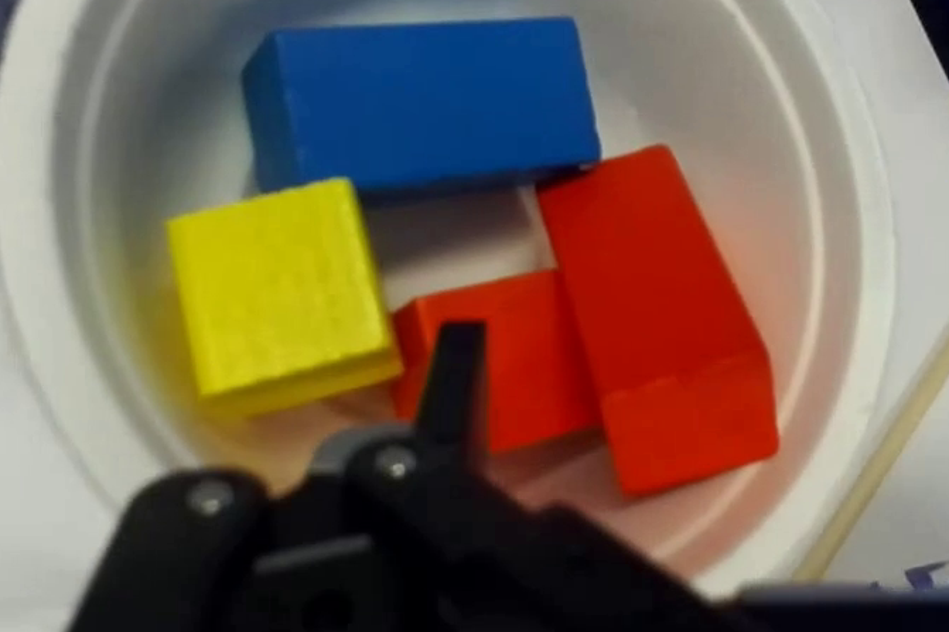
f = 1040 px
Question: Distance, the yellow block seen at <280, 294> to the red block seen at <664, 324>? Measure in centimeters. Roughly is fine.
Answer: 7 cm

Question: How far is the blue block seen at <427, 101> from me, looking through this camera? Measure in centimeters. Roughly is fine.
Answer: 19 cm

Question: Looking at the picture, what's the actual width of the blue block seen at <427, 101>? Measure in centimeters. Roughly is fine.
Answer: 3 cm

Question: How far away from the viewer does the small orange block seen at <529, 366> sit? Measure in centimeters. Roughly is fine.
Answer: 18 cm

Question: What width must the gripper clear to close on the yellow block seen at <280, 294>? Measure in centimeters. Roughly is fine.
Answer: 3 cm

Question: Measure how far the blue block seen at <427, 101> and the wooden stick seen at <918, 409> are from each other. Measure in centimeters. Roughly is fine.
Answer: 16 cm

